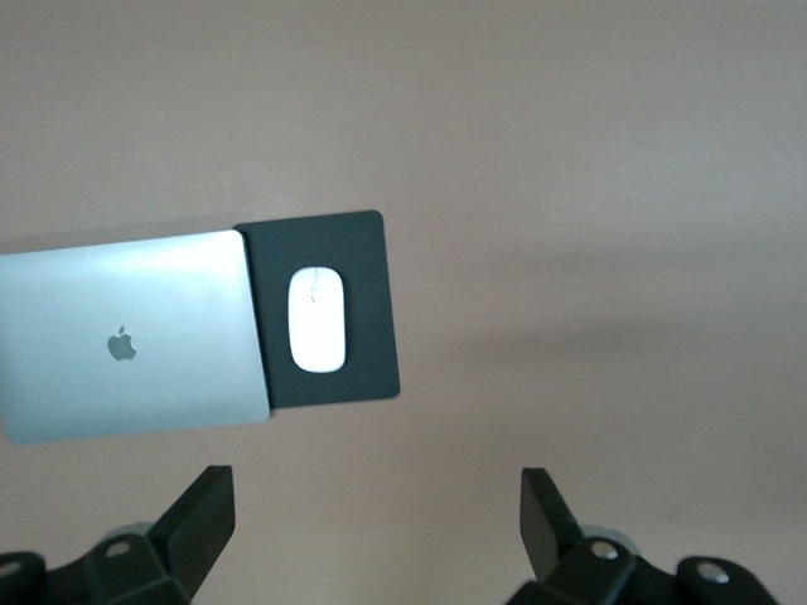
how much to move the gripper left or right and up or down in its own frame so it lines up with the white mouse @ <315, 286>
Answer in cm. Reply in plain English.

It's 8.6 cm left and 5.4 cm up in the gripper's frame.

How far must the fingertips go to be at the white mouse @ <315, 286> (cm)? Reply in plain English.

About 36.8 cm from the white mouse @ <315, 286>.

